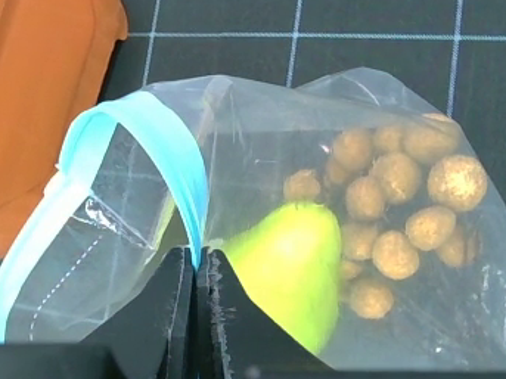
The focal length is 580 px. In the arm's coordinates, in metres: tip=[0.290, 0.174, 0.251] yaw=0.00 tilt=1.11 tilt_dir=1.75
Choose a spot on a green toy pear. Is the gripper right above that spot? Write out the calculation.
Green toy pear: pixel (286, 258)
Going straight down, the gripper lands at: (324, 292)
Error right in the image ~ -0.001 m
Error up in the image ~ 0.012 m
Image right, in the arm's axes = (cos(yaw), sin(yaw)) = (cos(0.00), sin(0.00)) = (1.000, 0.000)
Image up, in the arm's axes = (-sin(yaw), cos(yaw)) = (0.000, 1.000)
Move = error right * image right + error up * image up = -0.001 * (1.000, 0.000) + 0.012 * (0.000, 1.000) = (-0.001, 0.012) m
New position = tip + move = (0.290, 0.174) + (-0.001, 0.012) = (0.289, 0.186) m
Length of the move = sqrt((-0.001)**2 + 0.012**2) = 0.012 m
Lined up (within 0.02 m)? 0.012 < 0.02, so yes
